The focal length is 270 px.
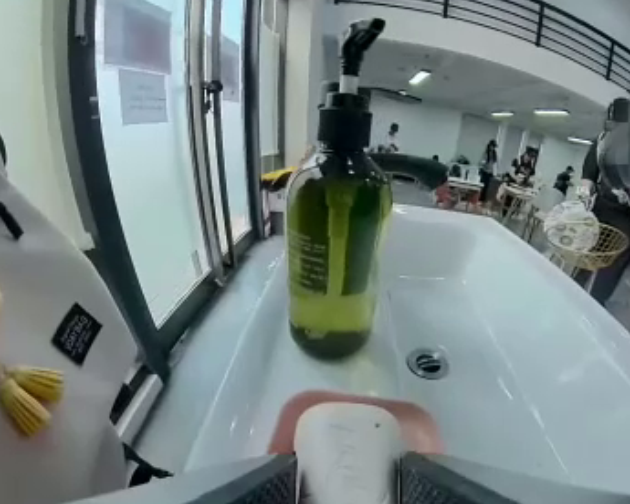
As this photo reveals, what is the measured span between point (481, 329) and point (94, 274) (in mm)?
496

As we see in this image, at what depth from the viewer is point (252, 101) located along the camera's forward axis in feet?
6.790

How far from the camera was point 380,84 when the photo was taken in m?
4.985

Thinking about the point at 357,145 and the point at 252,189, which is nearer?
the point at 357,145

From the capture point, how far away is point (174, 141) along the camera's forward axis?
1281 mm

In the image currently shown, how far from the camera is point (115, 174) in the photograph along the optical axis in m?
0.933

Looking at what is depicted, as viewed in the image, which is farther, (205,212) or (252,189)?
(252,189)

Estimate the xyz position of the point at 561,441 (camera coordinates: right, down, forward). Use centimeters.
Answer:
(26.2, 18.7, 17.8)

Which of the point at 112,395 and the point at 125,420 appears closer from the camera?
the point at 112,395

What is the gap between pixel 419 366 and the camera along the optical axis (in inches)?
12.80

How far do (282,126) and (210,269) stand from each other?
6.466ft

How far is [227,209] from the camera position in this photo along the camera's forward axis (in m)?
1.762

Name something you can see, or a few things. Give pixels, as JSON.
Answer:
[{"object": "green pump bottle", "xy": [335, 251]}]

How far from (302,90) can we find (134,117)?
227.4 cm

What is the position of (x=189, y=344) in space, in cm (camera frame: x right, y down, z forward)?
(-65.8, 44.7, 131.3)

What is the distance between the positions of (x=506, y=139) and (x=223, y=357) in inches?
247.99

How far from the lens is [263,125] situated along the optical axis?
2.607 m

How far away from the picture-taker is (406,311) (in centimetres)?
43.3
